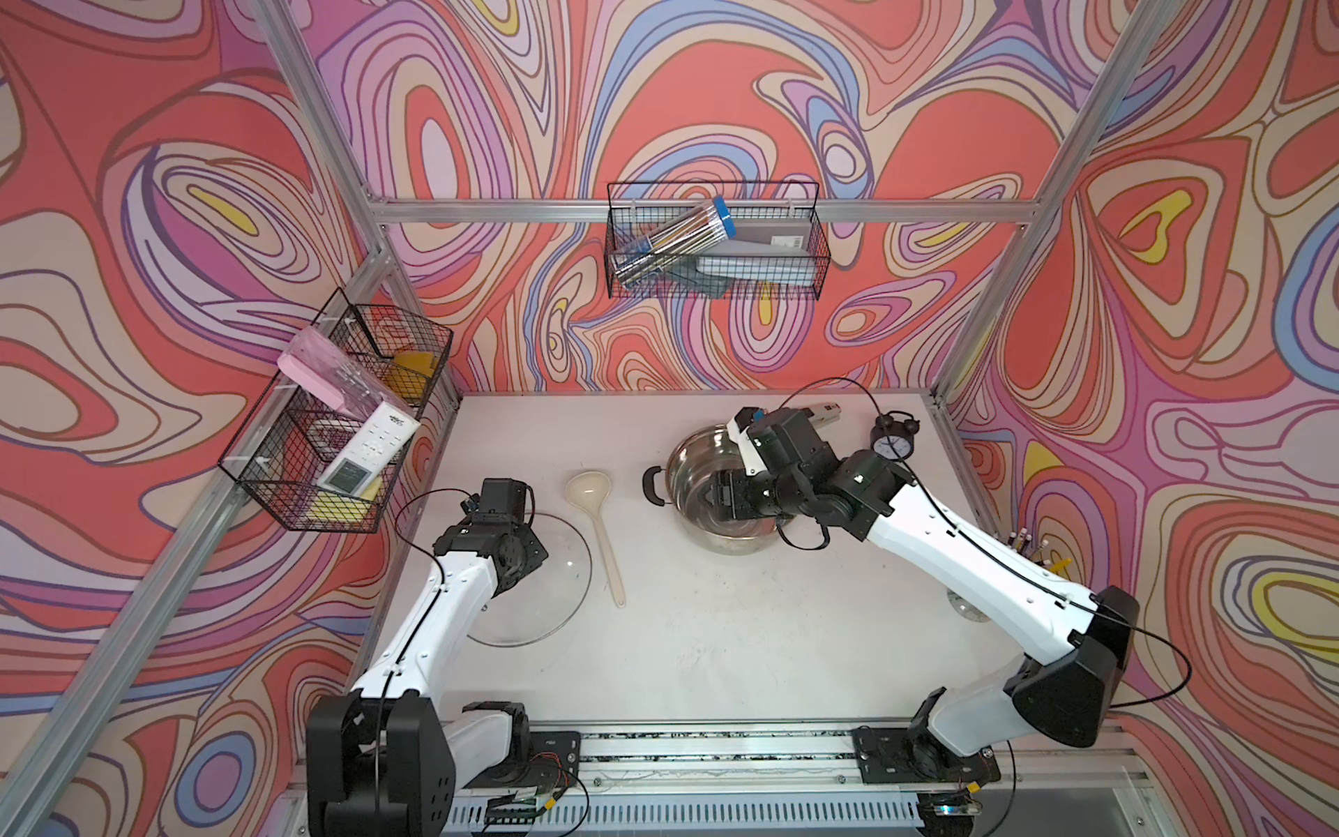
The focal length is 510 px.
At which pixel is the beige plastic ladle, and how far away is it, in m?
(615, 579), 0.922 m
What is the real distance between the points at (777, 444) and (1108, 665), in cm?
32.6
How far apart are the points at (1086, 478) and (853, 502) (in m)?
0.586
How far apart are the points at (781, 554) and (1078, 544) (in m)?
0.485
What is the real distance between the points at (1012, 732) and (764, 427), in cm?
40.8
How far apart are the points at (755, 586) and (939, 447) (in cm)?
55.0
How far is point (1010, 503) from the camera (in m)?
1.021
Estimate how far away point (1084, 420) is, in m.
0.828
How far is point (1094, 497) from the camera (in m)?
0.813
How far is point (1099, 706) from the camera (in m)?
0.401
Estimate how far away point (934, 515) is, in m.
0.484
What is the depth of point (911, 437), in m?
1.064
